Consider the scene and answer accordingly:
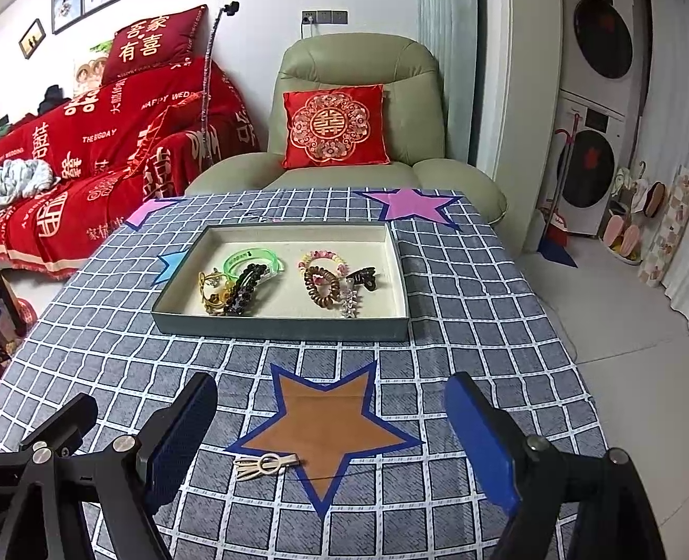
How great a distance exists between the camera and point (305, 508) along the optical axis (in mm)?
201

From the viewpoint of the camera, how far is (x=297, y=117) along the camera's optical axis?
1.165 metres

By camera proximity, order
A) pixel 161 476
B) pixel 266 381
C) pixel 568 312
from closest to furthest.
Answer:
pixel 161 476 → pixel 266 381 → pixel 568 312

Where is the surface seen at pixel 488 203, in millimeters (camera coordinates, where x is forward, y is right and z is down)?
(822, 404, -215)

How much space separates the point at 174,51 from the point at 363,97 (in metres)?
1.128

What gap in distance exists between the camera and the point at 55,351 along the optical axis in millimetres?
299

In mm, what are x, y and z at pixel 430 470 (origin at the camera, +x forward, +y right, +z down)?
(226, 73, 156)

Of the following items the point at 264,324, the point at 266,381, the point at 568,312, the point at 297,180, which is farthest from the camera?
the point at 568,312

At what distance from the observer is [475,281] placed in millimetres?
431

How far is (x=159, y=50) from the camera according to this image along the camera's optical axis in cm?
122.7

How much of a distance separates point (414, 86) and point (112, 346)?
1430 millimetres

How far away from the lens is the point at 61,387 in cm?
26.0

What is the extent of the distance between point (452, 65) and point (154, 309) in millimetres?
1427

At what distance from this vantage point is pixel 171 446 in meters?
0.075

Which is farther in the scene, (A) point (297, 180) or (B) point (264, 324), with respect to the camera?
(A) point (297, 180)

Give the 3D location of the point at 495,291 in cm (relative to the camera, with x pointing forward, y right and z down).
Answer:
(41.6, 21.0, 1.4)

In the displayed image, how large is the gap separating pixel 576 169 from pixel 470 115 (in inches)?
30.74

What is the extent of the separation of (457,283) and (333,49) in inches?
52.00

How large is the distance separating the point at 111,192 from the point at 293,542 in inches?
55.75

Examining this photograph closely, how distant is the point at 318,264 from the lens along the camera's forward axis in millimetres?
452

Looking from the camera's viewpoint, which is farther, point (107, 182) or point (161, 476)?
point (107, 182)

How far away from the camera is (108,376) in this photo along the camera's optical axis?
0.285 meters

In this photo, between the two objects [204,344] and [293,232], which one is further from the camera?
[293,232]
